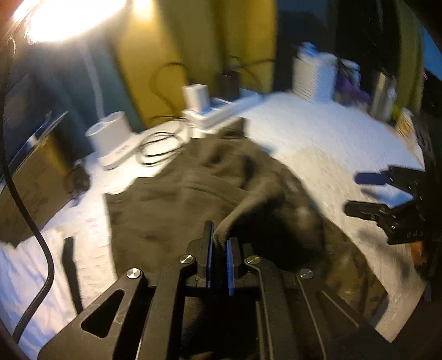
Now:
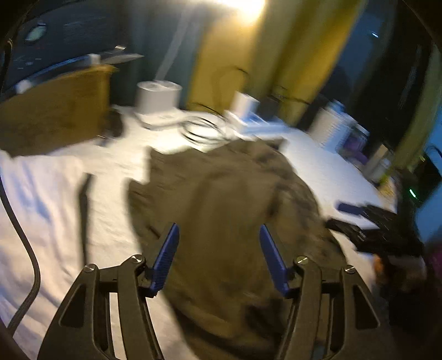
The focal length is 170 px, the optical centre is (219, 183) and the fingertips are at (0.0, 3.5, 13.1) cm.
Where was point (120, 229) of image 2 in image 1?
[97, 281]
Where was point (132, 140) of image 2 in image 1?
[96, 189]
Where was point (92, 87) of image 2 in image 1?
[42, 163]
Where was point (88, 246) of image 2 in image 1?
[81, 299]
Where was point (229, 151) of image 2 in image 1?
[180, 163]
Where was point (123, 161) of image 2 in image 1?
[90, 214]
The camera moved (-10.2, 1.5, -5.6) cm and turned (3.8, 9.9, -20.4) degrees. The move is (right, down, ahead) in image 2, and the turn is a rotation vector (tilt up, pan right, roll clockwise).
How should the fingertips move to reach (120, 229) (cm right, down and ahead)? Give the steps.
In image 1: (97, 281)
Lens distortion: too large to triangulate
Depth ≈ 16.5 cm
Right of the camera ≈ -11.3 cm
Down from the camera ≈ 5.3 cm
Offset = (right, down, depth) − fingertips = (-11.3, 5.3, 16.5) − (0.0, 3.5, 13.1) = (-11.3, 1.8, 3.4) cm
Would the fingertips close on that exact spot? no
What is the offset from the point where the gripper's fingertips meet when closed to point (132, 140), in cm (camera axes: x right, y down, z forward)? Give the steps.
In image 1: (96, 189)
Lens distortion: too large to triangulate
Depth ≈ 26.9 cm
Right of the camera ≈ -15.6 cm
Down from the camera ≈ -7.6 cm
Offset = (right, down, depth) − fingertips = (-15.6, -7.6, 26.9) − (0.0, 3.5, 13.1) = (-15.6, -11.1, 13.8) cm
Would the fingertips close on that exact spot? no
